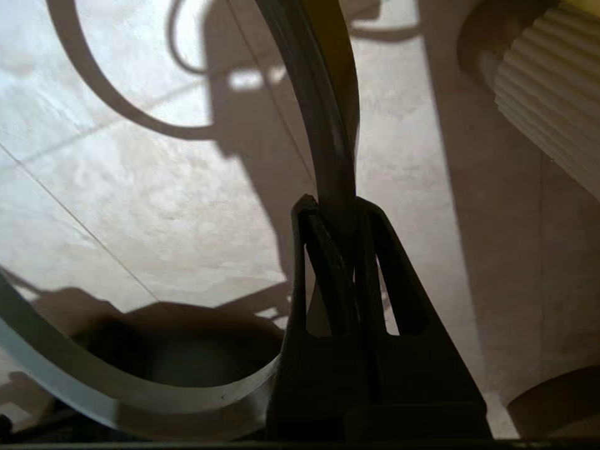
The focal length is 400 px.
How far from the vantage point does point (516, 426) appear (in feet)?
3.473

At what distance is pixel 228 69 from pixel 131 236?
0.274 meters

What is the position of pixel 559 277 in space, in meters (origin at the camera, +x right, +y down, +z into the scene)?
(0.476, 0.096, 0.721)

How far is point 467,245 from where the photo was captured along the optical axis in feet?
2.110

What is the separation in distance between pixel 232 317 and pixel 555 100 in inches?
22.21

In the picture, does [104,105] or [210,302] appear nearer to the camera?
[104,105]

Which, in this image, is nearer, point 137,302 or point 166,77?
point 166,77

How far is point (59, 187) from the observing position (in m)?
0.509

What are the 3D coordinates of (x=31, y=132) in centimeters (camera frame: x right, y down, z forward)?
(-30.3, -10.4, 46.2)

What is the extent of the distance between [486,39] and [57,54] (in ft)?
1.405

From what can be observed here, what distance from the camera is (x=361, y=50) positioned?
437mm

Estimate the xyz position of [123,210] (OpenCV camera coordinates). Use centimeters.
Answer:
(-23.4, -1.9, 54.0)

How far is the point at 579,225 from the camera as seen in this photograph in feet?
2.108

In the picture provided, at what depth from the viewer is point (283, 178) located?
0.531 meters

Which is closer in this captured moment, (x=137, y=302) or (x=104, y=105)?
(x=104, y=105)

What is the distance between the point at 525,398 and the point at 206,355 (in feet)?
2.794

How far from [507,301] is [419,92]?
479 millimetres

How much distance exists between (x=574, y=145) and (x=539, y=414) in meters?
0.955

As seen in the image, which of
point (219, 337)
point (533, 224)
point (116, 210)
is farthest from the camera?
point (219, 337)

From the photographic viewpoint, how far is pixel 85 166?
0.494 metres

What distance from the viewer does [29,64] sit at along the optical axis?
1.365 feet

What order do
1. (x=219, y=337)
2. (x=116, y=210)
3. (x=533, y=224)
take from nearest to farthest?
1. (x=116, y=210)
2. (x=533, y=224)
3. (x=219, y=337)

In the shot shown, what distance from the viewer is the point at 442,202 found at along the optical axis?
0.584 meters
